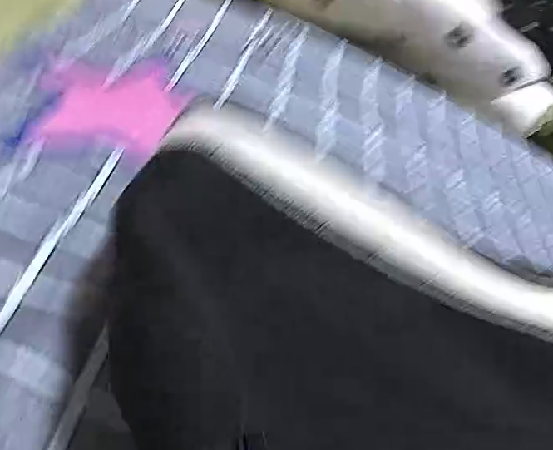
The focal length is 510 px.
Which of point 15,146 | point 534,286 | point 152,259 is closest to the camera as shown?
point 152,259

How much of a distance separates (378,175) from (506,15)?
37.1cm

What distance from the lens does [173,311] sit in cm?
13.6

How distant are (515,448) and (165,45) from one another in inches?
15.41

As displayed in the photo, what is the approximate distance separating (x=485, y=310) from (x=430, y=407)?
0.254 feet

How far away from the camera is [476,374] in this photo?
0.22 m

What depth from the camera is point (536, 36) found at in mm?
580

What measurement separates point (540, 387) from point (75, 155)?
0.892ft

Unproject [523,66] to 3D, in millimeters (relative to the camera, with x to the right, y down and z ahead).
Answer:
(318, -212, 583)

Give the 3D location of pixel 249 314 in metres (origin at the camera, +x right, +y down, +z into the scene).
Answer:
(-0.010, 0.033, 0.189)

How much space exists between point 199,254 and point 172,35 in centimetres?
31.9

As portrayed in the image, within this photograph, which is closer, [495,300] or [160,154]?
[160,154]

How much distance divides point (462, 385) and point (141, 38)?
1.200 feet

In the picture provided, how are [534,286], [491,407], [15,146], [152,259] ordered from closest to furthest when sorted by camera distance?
1. [152,259]
2. [491,407]
3. [15,146]
4. [534,286]

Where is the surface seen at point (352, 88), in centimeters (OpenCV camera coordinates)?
(7.6, -13.5, 49.1)

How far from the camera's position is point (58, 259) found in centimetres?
20.0

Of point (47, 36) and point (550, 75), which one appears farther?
point (550, 75)

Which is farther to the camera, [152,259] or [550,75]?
[550,75]

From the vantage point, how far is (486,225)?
39.5 cm

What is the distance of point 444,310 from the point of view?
0.781 ft

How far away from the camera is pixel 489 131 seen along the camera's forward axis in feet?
1.86

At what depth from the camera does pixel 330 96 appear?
459 mm

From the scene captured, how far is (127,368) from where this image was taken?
123 mm
